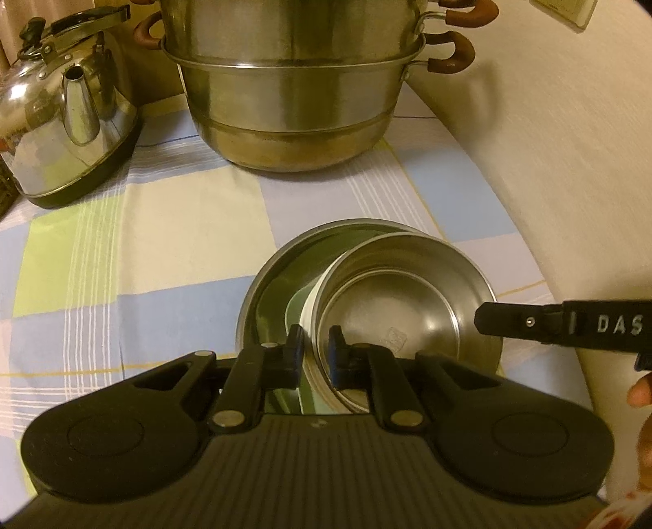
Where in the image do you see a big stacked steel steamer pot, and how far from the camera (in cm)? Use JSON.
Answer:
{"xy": [294, 81], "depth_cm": 22.2}

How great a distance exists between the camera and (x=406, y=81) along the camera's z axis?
0.489 meters

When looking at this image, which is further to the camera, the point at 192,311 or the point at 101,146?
the point at 101,146

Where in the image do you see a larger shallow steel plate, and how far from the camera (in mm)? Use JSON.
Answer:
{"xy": [269, 293], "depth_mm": 239}

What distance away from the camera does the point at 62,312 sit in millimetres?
237

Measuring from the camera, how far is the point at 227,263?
281mm

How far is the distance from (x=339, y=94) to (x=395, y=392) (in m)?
0.247

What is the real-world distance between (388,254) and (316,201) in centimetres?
16.4

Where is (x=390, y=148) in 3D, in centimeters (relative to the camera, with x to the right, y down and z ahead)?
(9.5, -14.6, 37.6)

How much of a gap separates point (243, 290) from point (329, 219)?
0.114m

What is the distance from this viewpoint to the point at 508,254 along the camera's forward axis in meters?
0.309

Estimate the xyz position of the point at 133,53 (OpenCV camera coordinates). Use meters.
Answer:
(-0.270, -0.300, 0.304)

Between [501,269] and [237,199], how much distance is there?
1.003 feet

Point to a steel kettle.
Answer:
[69,118]

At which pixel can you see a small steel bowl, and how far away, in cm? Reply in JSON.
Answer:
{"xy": [408, 301], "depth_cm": 18.8}

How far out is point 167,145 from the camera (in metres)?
0.355

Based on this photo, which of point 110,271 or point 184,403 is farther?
point 110,271

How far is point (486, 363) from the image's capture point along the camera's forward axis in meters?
0.152

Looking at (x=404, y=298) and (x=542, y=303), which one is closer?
(x=404, y=298)

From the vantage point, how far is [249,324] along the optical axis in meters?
0.220

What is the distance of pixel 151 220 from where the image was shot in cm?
29.7

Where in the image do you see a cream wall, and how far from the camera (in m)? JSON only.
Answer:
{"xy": [571, 163], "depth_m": 0.235}
